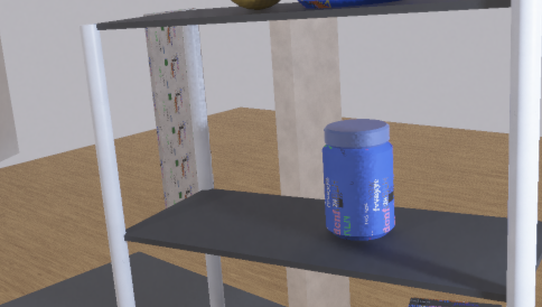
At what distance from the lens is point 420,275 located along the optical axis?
54.5 cm

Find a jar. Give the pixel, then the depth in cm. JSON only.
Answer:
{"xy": [358, 178], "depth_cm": 60.1}

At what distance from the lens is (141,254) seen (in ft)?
3.873

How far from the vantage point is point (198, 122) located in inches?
30.81

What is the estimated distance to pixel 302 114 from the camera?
2.145 meters

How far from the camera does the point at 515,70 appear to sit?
458 millimetres

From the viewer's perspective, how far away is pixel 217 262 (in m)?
0.826

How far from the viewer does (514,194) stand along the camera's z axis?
1.565ft

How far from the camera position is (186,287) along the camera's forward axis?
41.04 inches
